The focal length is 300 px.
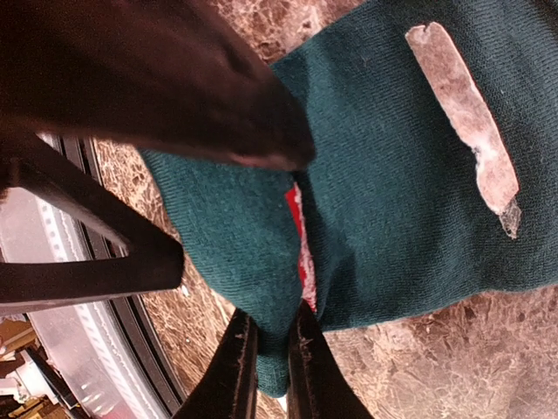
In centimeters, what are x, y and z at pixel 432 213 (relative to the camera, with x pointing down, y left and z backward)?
(0.1, -4.0, -6.7)

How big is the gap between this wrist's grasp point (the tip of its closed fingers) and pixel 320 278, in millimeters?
18

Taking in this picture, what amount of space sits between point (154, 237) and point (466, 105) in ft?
0.283

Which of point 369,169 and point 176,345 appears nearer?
point 369,169

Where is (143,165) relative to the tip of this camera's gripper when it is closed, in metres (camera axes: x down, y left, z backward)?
(-0.049, 0.056, -0.039)

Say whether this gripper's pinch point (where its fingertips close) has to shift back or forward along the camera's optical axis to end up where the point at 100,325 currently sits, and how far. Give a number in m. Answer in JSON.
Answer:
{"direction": "forward", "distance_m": 0.113}

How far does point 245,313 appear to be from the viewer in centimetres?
7.0

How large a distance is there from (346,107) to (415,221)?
0.034m

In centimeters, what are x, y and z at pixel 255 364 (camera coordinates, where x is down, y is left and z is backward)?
(3.8, 0.4, -6.7)

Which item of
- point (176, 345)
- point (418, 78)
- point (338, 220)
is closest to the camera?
point (418, 78)

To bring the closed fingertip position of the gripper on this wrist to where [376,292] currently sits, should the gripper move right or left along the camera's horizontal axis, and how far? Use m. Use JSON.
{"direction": "right", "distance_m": 0.029}

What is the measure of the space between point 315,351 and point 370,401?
2.72 inches

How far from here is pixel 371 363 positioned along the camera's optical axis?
0.301 ft

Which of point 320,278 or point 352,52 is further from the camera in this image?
point 320,278

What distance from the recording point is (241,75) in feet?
0.152

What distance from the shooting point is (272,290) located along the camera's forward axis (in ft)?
0.228

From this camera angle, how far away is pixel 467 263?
2.57 inches

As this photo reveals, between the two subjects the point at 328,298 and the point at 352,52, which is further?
the point at 328,298

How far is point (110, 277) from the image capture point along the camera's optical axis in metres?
0.066

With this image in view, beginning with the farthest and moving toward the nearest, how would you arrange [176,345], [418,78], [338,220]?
[176,345] → [338,220] → [418,78]

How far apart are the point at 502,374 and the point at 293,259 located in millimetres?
83

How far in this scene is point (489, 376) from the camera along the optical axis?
0.231 ft

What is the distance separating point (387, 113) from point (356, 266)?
0.141 ft

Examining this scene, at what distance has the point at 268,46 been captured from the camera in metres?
0.079

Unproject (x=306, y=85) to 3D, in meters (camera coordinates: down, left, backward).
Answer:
(-0.033, -0.010, -0.074)

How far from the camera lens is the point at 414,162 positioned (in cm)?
6.6

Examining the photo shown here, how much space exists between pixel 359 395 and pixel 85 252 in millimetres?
183
